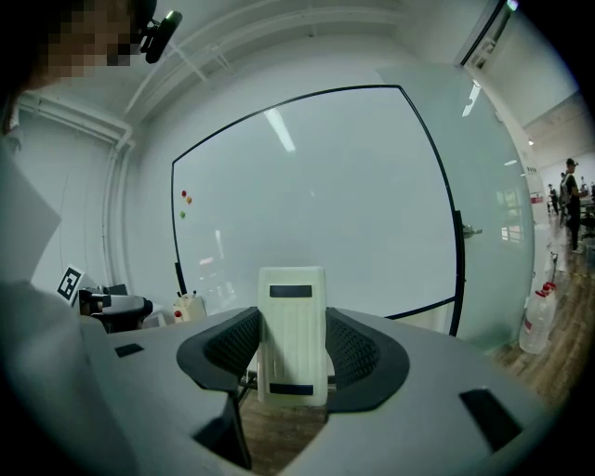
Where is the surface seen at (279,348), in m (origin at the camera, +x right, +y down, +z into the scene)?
(-0.013, 0.087, 0.095)

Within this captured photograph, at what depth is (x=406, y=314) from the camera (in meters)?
0.378

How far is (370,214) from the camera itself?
40.3cm

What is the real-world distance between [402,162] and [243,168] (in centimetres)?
57.3

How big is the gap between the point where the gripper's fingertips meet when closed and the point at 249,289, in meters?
0.451

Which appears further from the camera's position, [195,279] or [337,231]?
[195,279]

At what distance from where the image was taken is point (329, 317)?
0.314 feet

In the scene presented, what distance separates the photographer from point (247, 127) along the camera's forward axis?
48.5cm

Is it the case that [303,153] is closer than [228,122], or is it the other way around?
[303,153]

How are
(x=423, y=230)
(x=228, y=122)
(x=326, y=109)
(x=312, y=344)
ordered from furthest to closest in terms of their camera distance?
(x=228, y=122)
(x=326, y=109)
(x=423, y=230)
(x=312, y=344)

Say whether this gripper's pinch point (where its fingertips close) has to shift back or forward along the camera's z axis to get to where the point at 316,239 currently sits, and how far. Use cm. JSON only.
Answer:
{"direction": "forward", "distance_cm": 33.5}

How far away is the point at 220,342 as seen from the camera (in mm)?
63

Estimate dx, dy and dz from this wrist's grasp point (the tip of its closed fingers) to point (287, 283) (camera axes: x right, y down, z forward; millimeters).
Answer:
(0, -18, 2)

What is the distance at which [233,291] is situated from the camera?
0.519m

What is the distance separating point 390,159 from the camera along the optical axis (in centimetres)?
37.9

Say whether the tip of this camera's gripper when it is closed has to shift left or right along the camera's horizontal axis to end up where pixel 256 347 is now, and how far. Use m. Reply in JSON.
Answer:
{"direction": "left", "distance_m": 0.025}

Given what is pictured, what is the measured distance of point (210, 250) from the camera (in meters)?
0.538

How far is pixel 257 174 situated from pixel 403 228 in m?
0.528

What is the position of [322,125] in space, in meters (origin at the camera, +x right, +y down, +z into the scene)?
(0.094, -0.411, 0.422)

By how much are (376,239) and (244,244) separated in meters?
0.451

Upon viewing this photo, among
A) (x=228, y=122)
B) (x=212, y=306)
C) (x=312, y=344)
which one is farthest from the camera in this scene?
(x=228, y=122)

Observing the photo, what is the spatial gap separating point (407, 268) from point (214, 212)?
74.2cm

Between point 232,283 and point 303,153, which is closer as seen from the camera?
point 303,153

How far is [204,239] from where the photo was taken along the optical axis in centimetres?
54.4

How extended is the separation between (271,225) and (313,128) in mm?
383

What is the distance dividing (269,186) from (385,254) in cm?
44.7

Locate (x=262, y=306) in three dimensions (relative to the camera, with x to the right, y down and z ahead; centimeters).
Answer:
(-2.7, 5.4, 10.4)
